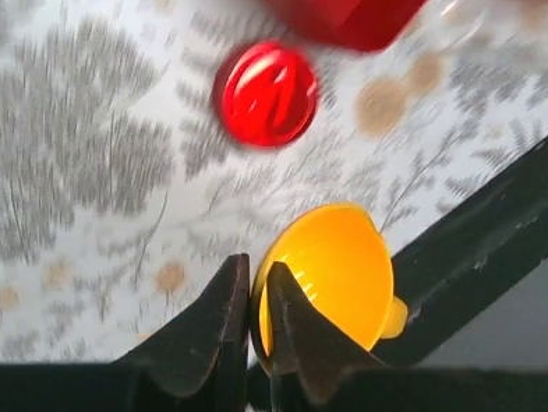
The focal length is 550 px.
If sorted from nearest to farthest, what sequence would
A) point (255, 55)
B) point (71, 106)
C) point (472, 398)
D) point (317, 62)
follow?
point (472, 398), point (71, 106), point (255, 55), point (317, 62)

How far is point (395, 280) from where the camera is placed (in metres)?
0.430

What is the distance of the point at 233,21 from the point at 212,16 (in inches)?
0.50

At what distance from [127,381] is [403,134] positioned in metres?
0.362

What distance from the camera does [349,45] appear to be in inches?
10.55

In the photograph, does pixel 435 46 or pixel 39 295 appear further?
pixel 435 46

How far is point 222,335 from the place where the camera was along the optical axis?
0.092m

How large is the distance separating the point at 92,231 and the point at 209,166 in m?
0.076

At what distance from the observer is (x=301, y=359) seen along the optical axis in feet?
0.264

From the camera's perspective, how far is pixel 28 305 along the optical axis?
30.0 cm

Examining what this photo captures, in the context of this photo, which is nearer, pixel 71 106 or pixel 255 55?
pixel 71 106

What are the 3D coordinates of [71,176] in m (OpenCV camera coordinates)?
(-0.107, -0.016, 0.287)

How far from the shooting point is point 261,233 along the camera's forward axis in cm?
35.6

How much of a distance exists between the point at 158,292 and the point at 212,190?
72mm

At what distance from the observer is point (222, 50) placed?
11.83 inches

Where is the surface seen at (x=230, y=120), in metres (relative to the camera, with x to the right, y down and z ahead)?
(-0.024, -0.047, 0.304)

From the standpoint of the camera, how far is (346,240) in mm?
164

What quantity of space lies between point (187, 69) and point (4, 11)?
92mm

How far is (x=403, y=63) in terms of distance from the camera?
360 millimetres

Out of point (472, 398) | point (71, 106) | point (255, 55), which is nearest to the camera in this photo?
point (472, 398)

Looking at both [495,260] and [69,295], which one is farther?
[495,260]

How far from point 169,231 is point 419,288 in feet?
0.734

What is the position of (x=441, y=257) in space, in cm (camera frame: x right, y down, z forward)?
(13.5, 4.2, 44.5)
